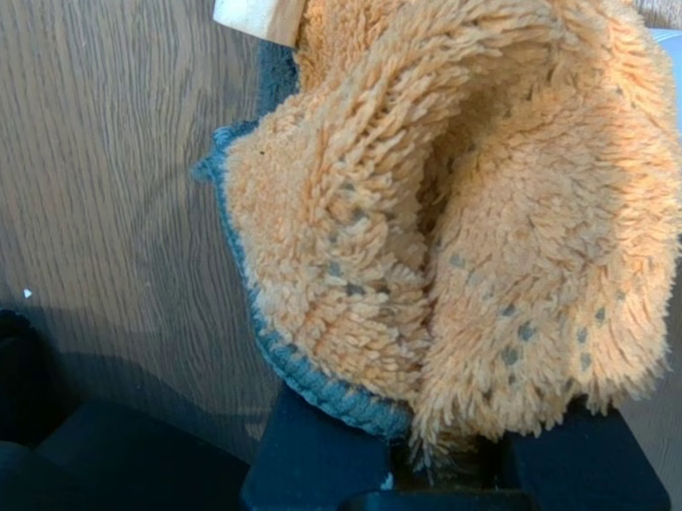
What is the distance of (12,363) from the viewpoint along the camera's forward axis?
1.539 ft

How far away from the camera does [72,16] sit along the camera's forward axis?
0.382 m

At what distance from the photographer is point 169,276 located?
467 millimetres

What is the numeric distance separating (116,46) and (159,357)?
0.256m

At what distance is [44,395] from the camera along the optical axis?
1.682 feet

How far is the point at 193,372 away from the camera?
51.0 centimetres

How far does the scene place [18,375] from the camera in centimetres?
47.6

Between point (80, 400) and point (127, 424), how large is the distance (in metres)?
0.054

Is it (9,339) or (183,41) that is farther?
(9,339)

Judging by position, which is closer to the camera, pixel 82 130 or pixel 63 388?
pixel 82 130

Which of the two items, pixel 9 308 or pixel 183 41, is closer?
pixel 183 41

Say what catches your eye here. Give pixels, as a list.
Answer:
- orange cloth (462, 209)

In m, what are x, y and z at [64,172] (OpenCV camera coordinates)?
(-0.205, -0.062, 0.435)

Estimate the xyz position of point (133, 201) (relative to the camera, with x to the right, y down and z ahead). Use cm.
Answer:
(-15.5, -4.1, 44.0)

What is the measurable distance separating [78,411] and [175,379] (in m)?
0.090

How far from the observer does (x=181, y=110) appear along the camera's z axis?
40.3 centimetres

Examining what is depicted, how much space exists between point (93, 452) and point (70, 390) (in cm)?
7.8

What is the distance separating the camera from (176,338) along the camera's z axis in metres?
0.494
